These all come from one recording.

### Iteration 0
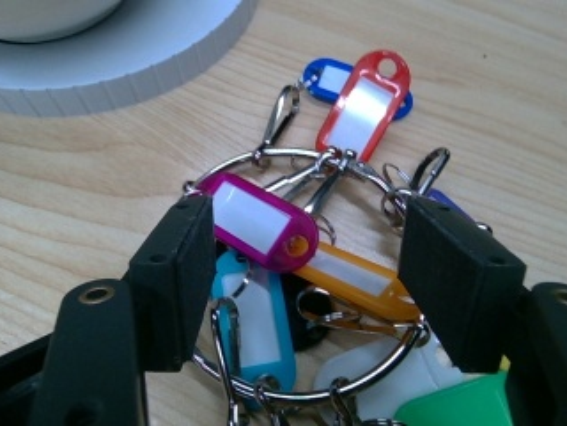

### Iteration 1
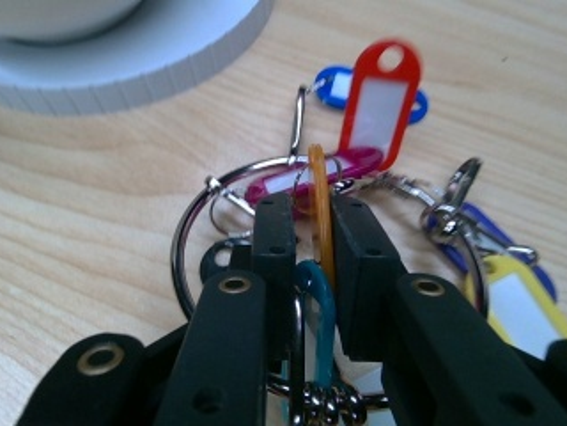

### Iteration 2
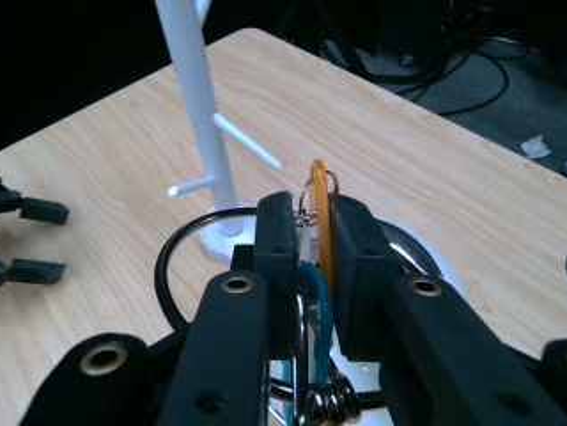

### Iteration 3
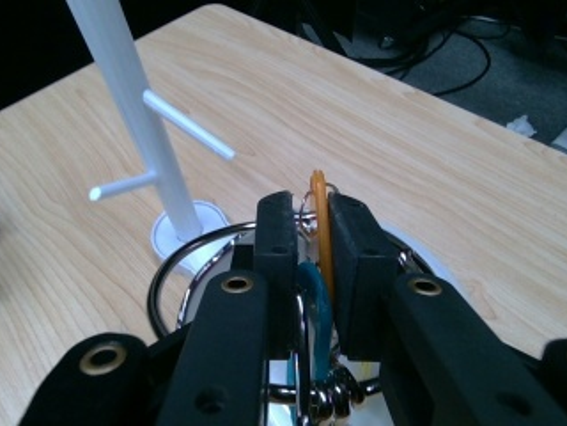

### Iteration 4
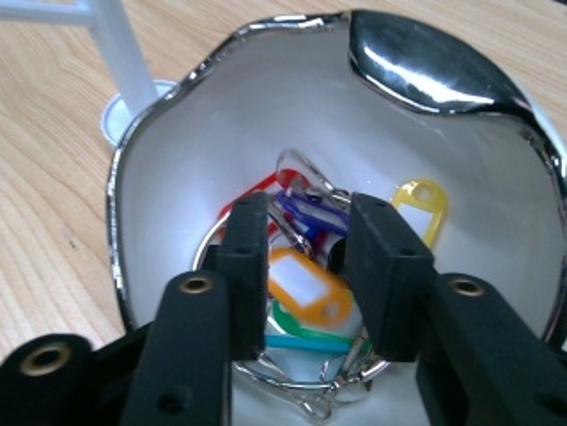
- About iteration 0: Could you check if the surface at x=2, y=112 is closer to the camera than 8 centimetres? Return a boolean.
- false
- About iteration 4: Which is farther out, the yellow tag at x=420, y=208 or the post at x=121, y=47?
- the post
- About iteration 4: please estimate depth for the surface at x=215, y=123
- 14.6 centimetres
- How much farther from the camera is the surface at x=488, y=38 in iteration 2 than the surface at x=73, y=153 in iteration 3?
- 131.1 centimetres
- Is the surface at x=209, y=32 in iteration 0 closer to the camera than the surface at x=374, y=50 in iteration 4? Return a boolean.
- false
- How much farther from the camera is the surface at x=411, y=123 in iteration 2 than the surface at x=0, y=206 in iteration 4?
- 21.6 centimetres
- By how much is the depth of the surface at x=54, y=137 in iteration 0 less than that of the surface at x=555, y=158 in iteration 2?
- 112.3 centimetres
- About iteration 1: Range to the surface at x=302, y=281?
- 9.3 centimetres
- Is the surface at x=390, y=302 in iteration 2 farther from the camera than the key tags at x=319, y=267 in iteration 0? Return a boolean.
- false
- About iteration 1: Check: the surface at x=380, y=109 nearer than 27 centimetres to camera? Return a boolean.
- true
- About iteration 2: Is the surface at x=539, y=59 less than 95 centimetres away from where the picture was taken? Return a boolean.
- false
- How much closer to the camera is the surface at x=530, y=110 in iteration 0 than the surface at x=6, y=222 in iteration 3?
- 15.9 centimetres
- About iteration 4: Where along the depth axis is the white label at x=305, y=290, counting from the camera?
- 14.6 centimetres
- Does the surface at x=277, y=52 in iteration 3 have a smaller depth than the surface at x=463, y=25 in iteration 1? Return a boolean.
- false
